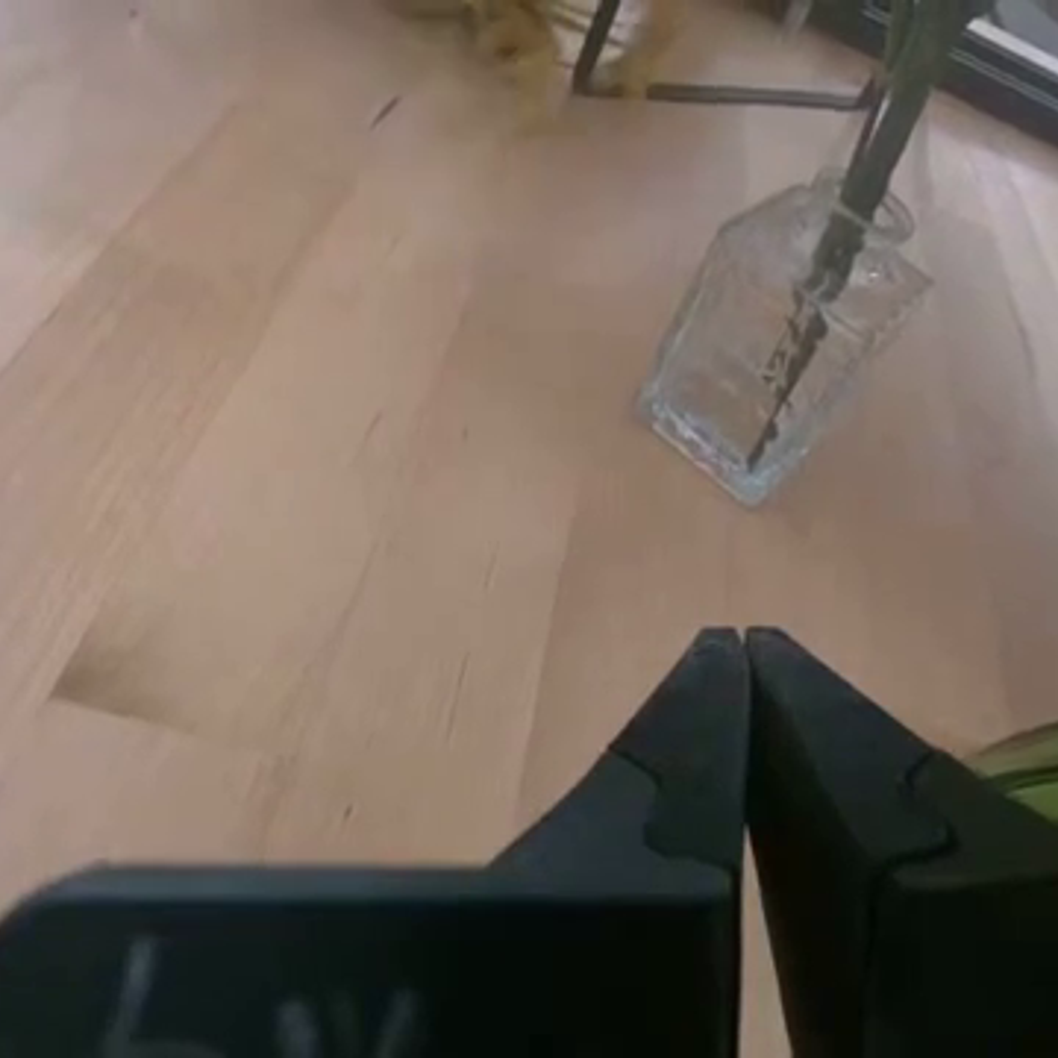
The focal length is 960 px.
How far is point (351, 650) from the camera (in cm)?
21.1
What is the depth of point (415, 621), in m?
0.222
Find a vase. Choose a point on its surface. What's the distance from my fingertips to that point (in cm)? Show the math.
Where the fingertips would meet: at (735, 689), depth ≈ 10.9 cm
Vase: at (786, 318), depth ≈ 25.4 cm
Forward = object depth - fingertip depth = 25.4 - 10.9 = 14.5 cm
Right of the fingertips ≈ 2.8 cm
Down from the fingertips ≈ -7.4 cm
Distance = sqrt(forward^2 + right^2 + down^2) = sqrt(14.5^2 + 2.8^2 + (-7.4)^2) = 16.5 cm
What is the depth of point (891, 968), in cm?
6.1
